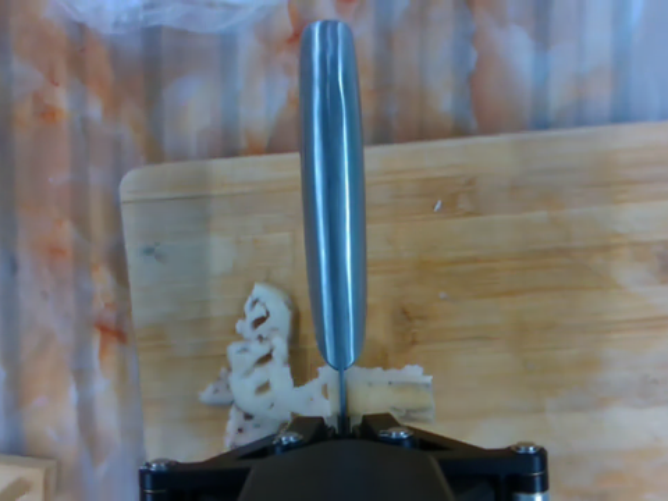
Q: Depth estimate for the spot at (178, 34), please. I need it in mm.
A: About 332 millimetres from the camera.
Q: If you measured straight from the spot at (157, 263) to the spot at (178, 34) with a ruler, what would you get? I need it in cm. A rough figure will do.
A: Somewhere around 12 centimetres.
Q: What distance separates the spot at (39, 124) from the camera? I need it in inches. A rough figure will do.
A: That's 13 inches.
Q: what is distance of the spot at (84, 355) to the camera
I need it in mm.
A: It's about 344 millimetres away.
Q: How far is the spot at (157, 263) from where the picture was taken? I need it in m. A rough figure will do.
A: 0.32 metres or so.
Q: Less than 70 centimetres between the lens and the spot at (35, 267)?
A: Yes
